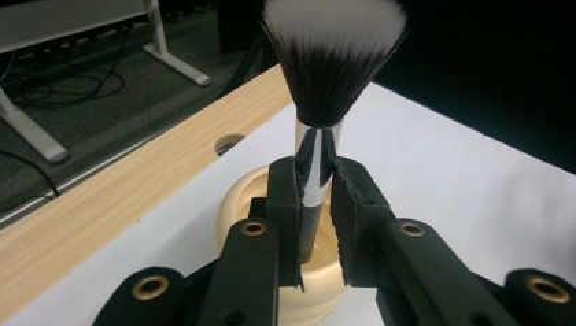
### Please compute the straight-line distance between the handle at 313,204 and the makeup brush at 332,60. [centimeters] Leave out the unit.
5.6

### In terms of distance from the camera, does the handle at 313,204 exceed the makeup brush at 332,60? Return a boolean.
True

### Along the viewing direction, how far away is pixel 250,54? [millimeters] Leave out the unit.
1489

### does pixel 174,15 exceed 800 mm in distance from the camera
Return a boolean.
True

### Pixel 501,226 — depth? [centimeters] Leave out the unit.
33.0

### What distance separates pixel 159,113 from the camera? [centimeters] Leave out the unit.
141.3

